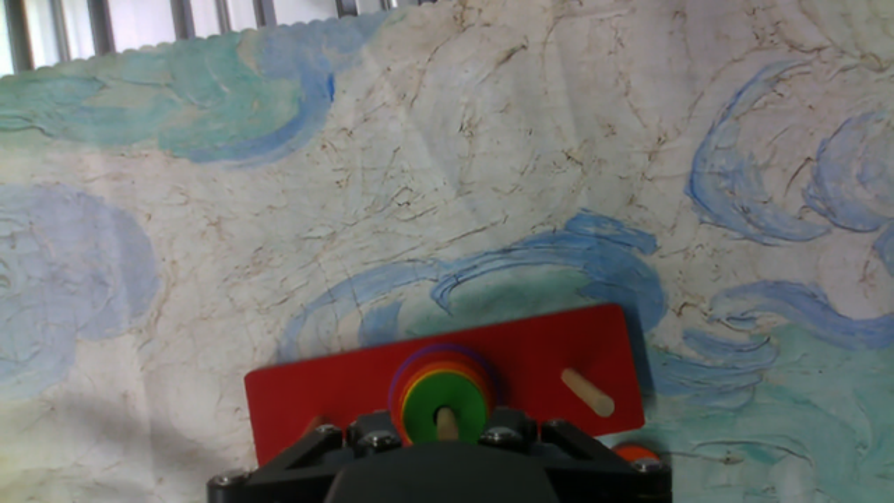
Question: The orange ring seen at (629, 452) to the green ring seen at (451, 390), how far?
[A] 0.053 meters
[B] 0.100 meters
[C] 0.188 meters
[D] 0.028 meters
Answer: [B]

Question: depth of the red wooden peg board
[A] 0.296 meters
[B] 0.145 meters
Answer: [A]

